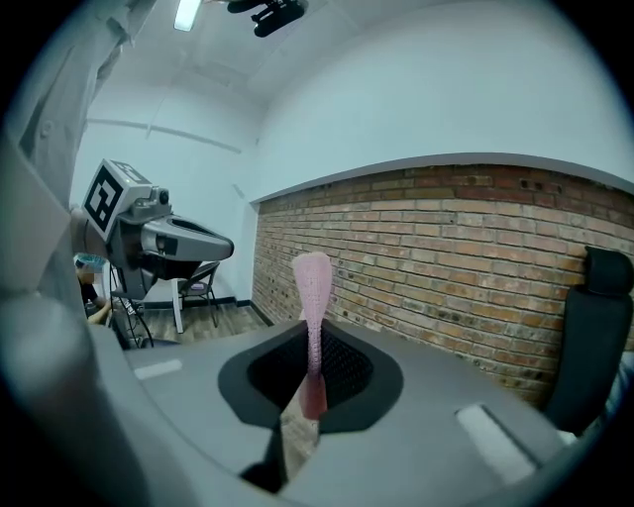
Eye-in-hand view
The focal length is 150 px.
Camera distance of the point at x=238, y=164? 1.74 metres.
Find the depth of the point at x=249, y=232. 1.92 metres.
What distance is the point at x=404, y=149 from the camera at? 0.53 metres.
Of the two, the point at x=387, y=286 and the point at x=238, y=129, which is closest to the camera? The point at x=387, y=286.
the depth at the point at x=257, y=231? 1.93 metres.
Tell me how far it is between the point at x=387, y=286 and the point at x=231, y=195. 2.02 metres.
